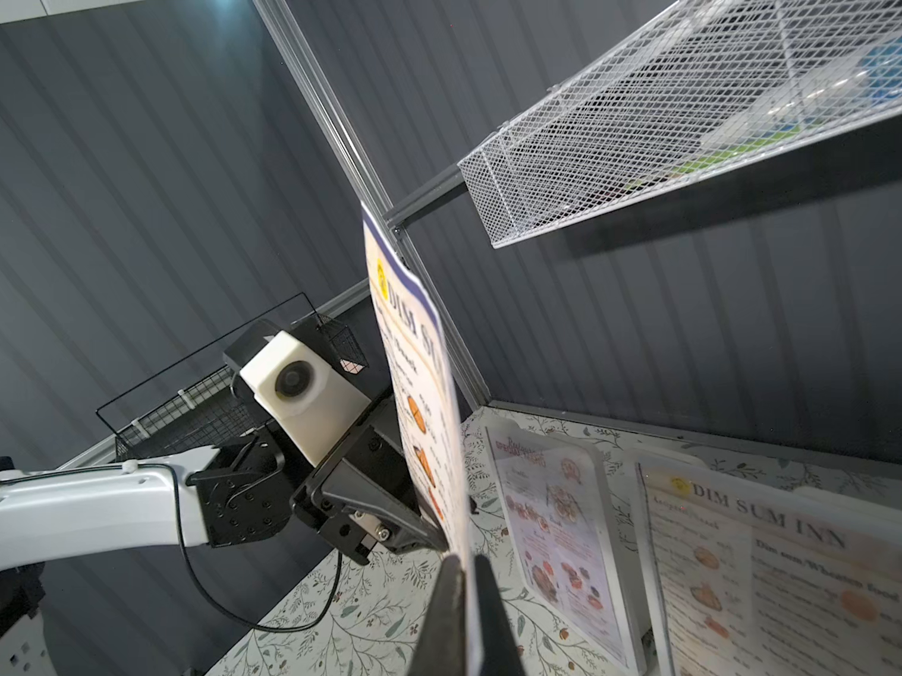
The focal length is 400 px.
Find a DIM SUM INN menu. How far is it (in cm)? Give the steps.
Pixel: (550, 471)
Edges: (532, 433), (611, 661)
Size in the image = √((611 - 532)² + (661 - 433)²) = 241 px
True size ≈ 22.1 cm
Distance = focal length × true size / size in the image = 400 × 22.1 / 241 = 36.7 cm
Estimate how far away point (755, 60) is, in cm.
26.4
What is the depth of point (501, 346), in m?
0.865
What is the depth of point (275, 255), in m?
0.762
